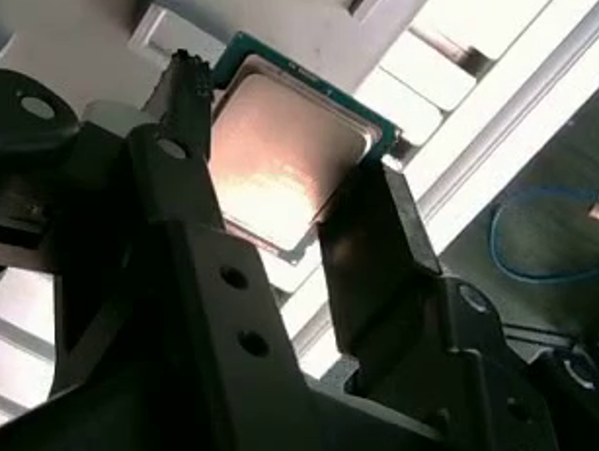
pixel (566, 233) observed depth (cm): 135
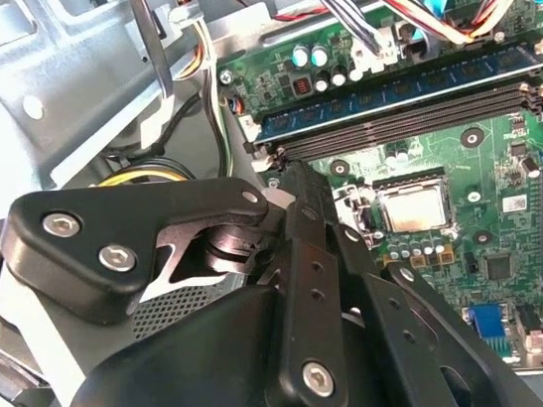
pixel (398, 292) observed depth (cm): 10
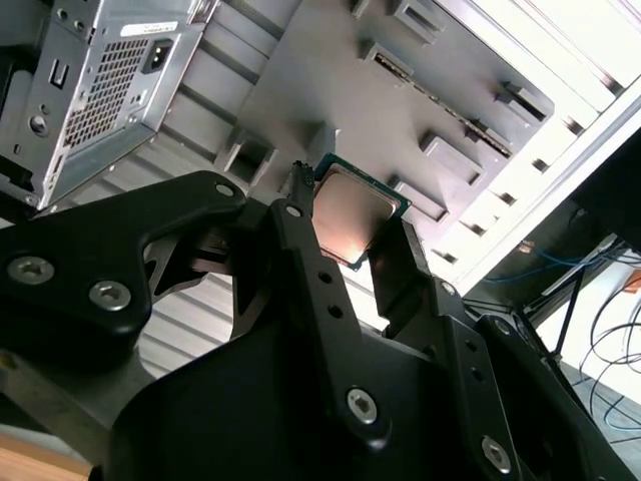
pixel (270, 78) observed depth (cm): 32
